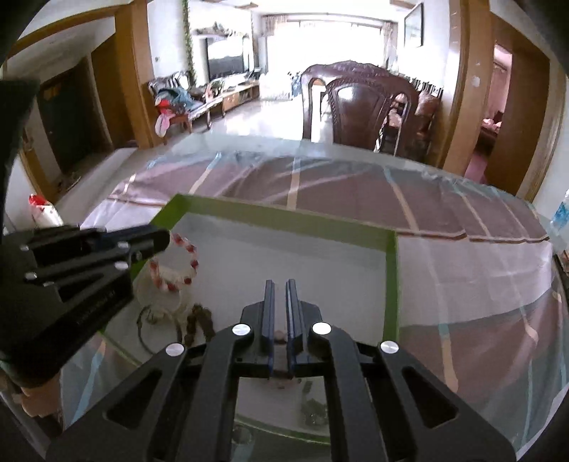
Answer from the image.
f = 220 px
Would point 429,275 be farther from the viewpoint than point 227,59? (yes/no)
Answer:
No.
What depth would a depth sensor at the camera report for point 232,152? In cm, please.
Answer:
~50.5 cm.
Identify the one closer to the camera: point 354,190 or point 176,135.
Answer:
Point 354,190.
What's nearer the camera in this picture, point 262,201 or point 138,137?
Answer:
Point 262,201.
